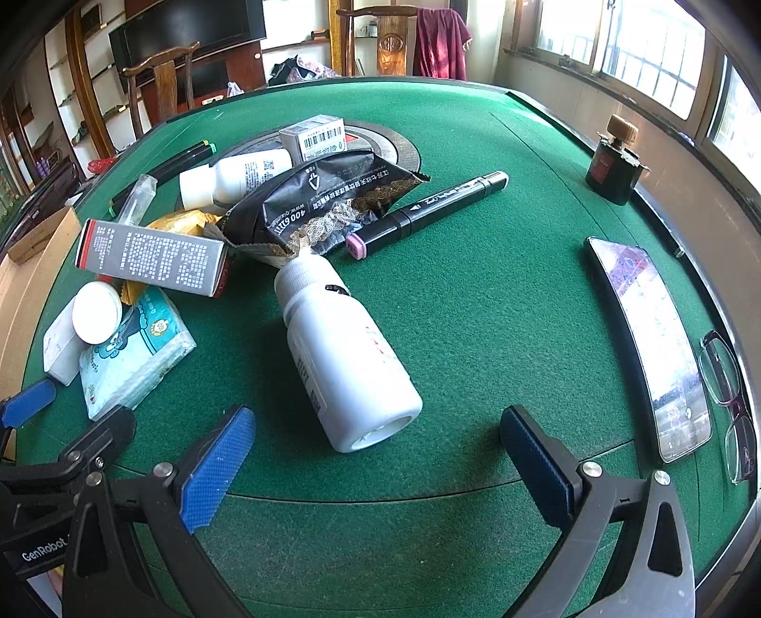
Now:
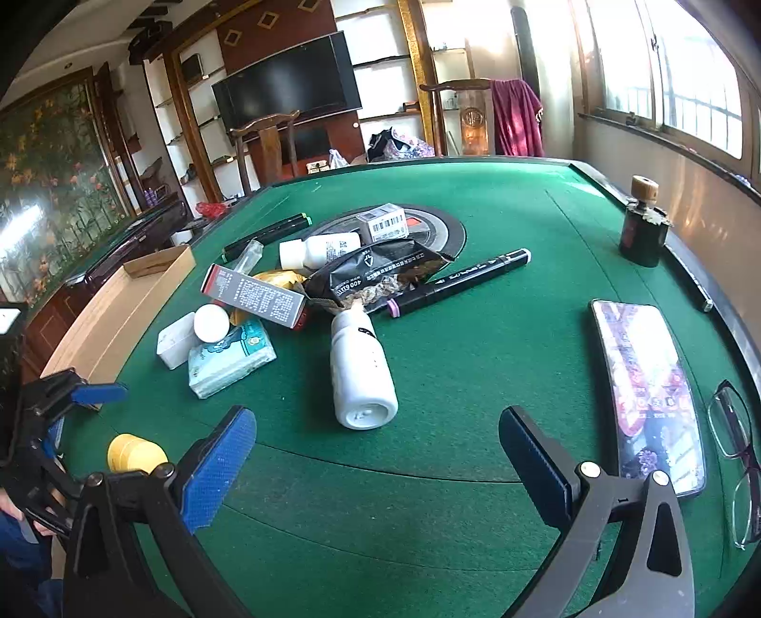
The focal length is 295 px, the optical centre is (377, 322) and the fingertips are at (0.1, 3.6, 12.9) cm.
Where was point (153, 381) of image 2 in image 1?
[53, 409]
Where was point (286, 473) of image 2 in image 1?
[274, 533]
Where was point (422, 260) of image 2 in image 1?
[386, 180]
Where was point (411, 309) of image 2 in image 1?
[380, 246]
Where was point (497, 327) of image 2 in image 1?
[498, 268]
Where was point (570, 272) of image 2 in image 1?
[552, 202]
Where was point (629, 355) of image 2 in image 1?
[638, 302]
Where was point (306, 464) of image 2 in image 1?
[300, 513]
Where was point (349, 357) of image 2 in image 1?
[326, 337]
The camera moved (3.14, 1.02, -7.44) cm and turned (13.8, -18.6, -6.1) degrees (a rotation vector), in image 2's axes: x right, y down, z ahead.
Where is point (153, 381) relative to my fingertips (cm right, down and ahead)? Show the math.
Match in image 1: (53, 409)
Lens distortion: too large to triangulate
Depth ≈ 23.4 cm
Right of the camera ≈ -23.1 cm
Down from the camera ≈ 6.1 cm
From the fingertips = (right, down, depth) − fingertips = (-23.1, 6.1, 23.4) − (0.1, 3.6, 12.9) = (-23.2, 2.5, 10.5) cm
If I closed now, would that point be between the fingertips? no
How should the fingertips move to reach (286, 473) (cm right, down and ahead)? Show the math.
Match in image 1: (274, 533)
Lens distortion: too large to triangulate
Depth ≈ 15.5 cm
Right of the camera ≈ -5.5 cm
Down from the camera ≈ 9.1 cm
From the fingertips = (right, down, depth) − fingertips = (-5.5, 9.1, 15.5) − (0.1, 3.6, 12.9) = (-5.6, 5.5, 2.6) cm
If I closed now, would that point be between the fingertips? no
